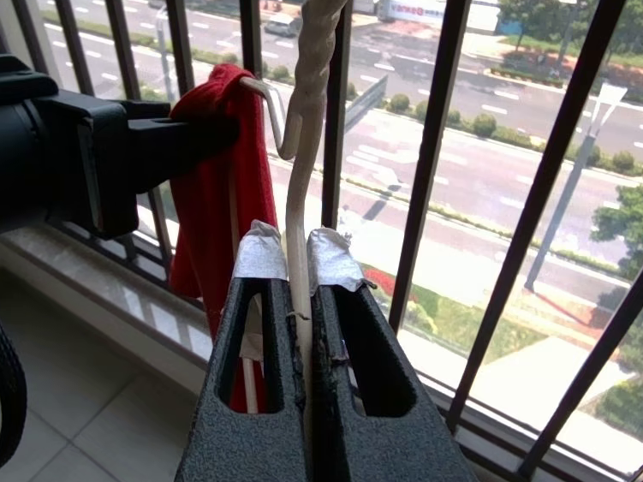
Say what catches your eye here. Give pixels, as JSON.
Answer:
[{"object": "pale rod", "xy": [300, 169]}]

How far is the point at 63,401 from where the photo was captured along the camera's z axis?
4.358 feet

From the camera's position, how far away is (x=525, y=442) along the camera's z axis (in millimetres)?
1016

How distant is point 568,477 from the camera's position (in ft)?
3.208

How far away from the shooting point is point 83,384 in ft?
4.480

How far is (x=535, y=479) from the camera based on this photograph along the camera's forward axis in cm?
97.4

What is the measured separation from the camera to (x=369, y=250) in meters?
0.999
